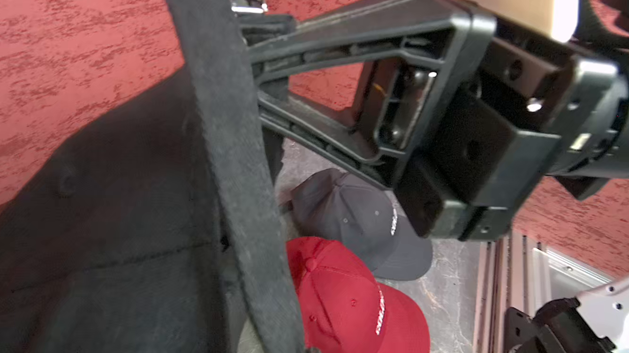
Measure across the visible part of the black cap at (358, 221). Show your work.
Real size ≈ 27.9 cm
Endpoints: (297, 186), (431, 263)
Size in pixels = √((431 − 297)² + (263 − 186)²) = 155 px
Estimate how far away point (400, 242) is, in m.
0.582
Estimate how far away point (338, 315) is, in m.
0.379
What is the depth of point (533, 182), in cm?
10.5
